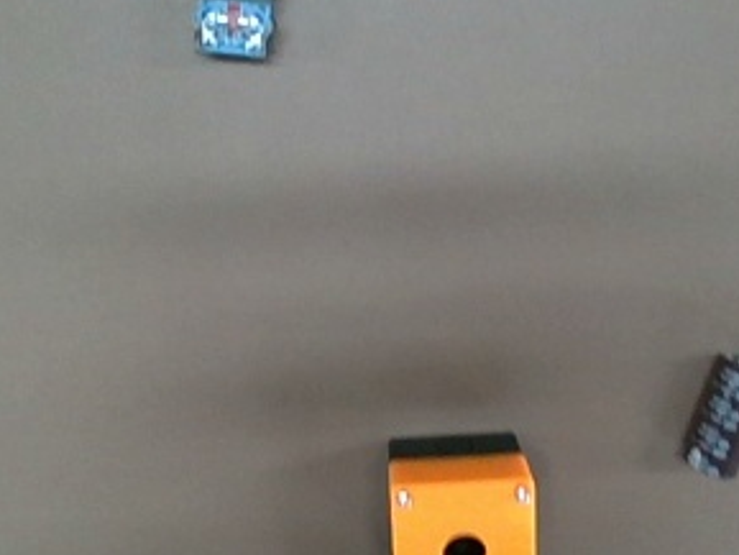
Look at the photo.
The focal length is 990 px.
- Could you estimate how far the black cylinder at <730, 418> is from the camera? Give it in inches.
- Approx. 20.3 inches.
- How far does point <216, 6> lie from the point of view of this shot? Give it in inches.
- Approx. 18.2 inches.
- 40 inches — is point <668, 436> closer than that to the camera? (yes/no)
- Yes.
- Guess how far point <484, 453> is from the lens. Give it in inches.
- Approx. 20.8 inches.
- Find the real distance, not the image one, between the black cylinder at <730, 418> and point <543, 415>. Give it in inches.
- Approx. 3.9 inches.
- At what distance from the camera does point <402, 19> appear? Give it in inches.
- Approx. 19.4 inches.
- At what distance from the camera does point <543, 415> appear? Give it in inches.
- Approx. 21.4 inches.
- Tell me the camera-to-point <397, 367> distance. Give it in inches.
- Approx. 21.1 inches.
